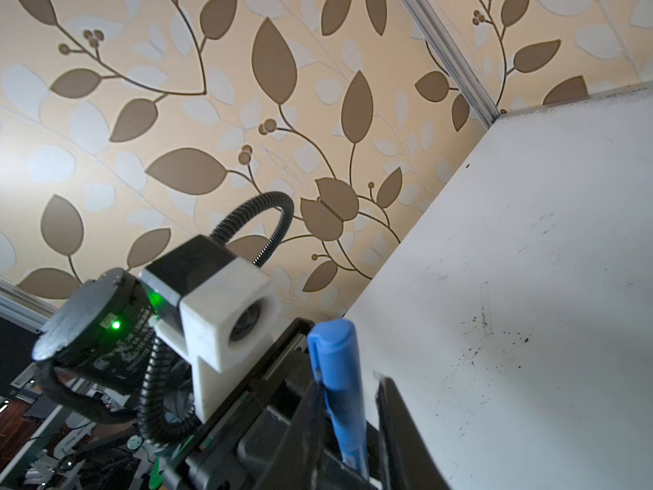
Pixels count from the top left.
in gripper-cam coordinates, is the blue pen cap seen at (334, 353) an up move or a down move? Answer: Up.
